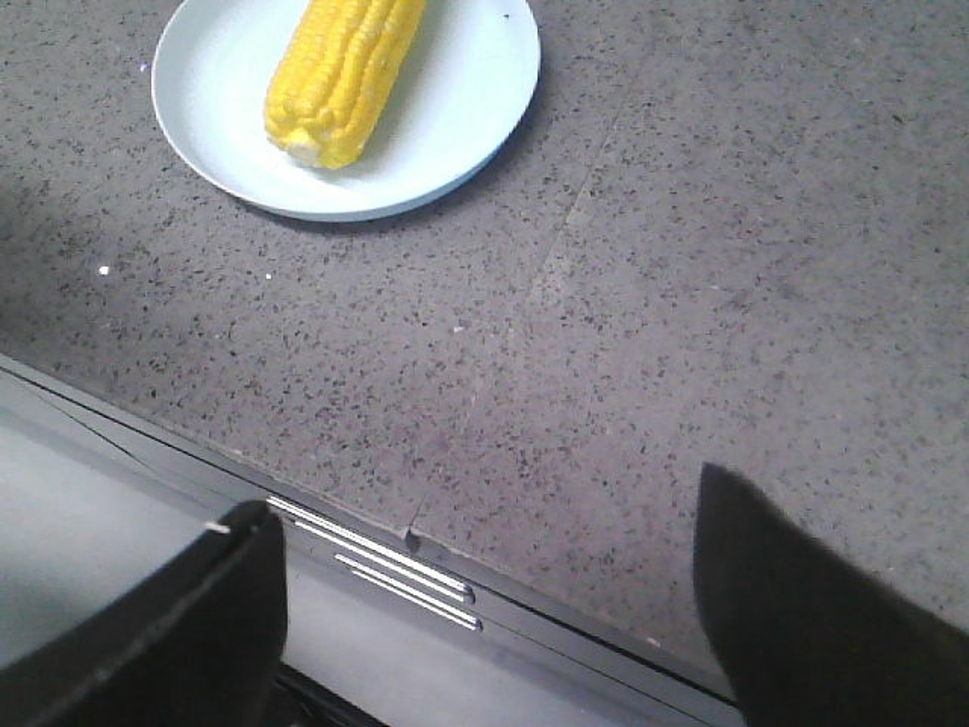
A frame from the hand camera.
Input: What lateral offset separates the corn from the gripper's fingertips? Measure in centimetres.
Output: 6.3 cm left
Input: Please tell me the depth of the plate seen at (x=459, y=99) as seen from the camera. Measure in centimetres.
Output: 36.7 cm
Input: From the wrist camera, does the plate show up left or right of the gripper?
Output: Left
Input: Along the approach axis only, how far from the fingertips to the corn? Measure in centimetres.
Output: 23.9 cm
